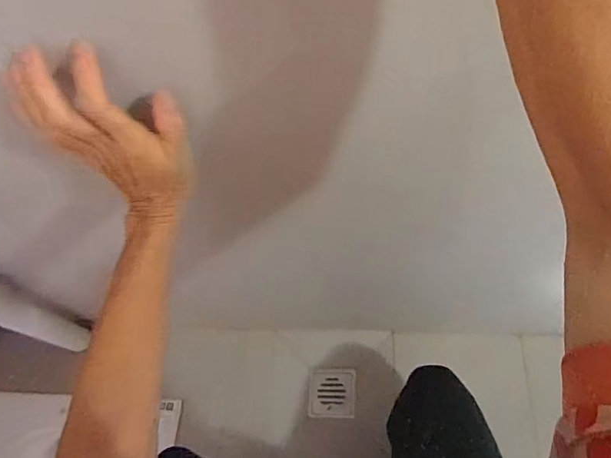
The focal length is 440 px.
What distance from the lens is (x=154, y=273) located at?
37.3 cm

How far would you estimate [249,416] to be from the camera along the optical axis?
2.929 ft

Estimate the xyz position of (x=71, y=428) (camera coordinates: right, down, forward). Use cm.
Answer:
(-16.4, 14.0, 32.1)

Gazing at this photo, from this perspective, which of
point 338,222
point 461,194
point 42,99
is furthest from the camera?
point 338,222

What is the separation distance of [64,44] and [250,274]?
2.220ft

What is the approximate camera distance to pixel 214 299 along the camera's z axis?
93.0cm

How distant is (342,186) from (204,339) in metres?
0.423

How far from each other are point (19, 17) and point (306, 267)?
0.630 m

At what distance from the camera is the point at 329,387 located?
0.893m

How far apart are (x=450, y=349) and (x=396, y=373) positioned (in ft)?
0.400

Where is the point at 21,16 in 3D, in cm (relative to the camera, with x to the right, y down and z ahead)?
(-31.5, -23.7, 51.4)

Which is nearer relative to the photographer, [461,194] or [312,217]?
[461,194]

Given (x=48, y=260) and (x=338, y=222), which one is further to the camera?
(x=338, y=222)

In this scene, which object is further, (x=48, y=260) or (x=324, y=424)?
(x=324, y=424)

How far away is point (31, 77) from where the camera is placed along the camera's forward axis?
1.019 feet

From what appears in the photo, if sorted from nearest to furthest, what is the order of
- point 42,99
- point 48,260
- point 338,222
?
point 42,99 < point 48,260 < point 338,222

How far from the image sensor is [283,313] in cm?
94.7

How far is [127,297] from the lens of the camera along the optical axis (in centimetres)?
36.0

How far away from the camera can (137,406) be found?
34.5 centimetres

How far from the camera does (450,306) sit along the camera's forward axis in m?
0.866

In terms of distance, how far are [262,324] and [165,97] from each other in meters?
0.680

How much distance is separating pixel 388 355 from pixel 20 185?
71.6 cm

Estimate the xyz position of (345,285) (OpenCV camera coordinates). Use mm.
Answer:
(87, 122, 941)
